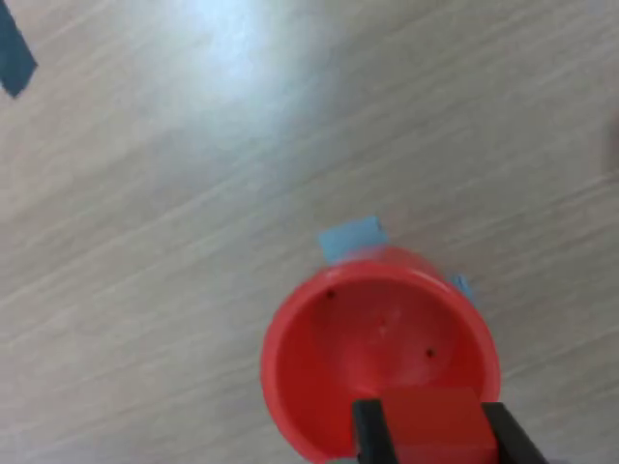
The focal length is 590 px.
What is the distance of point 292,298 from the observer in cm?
23.9

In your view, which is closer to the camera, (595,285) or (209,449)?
(595,285)

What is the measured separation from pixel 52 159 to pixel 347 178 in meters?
0.159

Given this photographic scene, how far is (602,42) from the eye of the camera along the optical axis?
270 millimetres

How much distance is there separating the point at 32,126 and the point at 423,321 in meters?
0.230

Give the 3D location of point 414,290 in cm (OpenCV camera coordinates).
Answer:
(5.4, 2.9, 29.9)

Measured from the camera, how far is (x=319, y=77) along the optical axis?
0.291 meters

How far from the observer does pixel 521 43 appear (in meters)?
0.275

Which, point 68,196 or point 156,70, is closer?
point 156,70

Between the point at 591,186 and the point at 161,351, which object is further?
the point at 161,351

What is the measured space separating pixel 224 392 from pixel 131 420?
0.060 meters

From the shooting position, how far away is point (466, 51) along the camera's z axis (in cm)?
27.9

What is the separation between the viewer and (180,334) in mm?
329

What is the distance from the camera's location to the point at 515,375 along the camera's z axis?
12.06 inches

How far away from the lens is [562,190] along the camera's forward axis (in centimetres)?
28.5

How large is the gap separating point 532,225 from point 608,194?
37 millimetres

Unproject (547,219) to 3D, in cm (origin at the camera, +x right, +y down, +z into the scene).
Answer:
(11.6, -0.7, 28.9)
